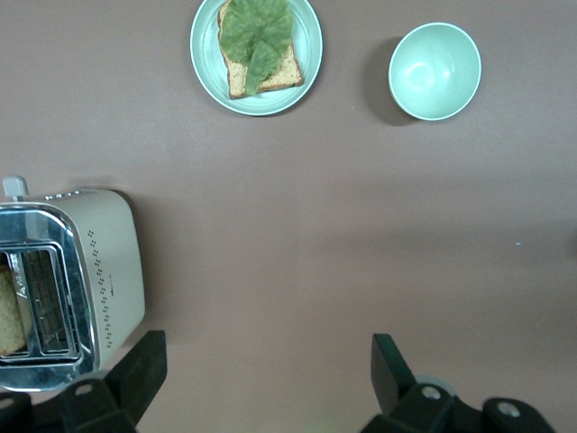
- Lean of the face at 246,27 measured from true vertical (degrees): 87°
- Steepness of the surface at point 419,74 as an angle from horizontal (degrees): 3°
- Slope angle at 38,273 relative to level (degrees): 33°
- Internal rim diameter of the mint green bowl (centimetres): 12.4 centimeters
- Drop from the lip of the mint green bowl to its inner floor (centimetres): 4.2 centimeters
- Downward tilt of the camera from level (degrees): 79°
